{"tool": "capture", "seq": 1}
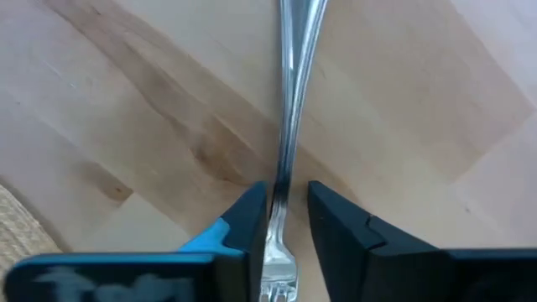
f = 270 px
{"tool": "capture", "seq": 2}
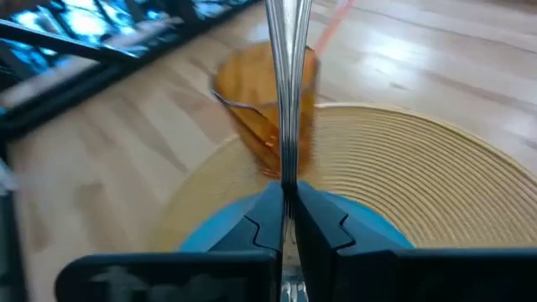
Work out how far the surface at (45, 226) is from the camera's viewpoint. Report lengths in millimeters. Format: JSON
{"result_mm": 304}
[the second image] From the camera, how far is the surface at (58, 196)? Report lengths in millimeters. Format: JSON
{"result_mm": 328}
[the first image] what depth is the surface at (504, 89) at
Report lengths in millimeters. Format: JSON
{"result_mm": 106}
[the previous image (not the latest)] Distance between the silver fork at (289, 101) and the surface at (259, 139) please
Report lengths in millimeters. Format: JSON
{"result_mm": 18}
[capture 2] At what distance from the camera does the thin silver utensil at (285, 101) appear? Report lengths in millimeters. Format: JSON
{"result_mm": 93}
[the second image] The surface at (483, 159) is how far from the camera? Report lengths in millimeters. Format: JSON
{"result_mm": 252}
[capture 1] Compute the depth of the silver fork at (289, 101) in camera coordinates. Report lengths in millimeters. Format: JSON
{"result_mm": 100}
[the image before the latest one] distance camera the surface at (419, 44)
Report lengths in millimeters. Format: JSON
{"result_mm": 100}
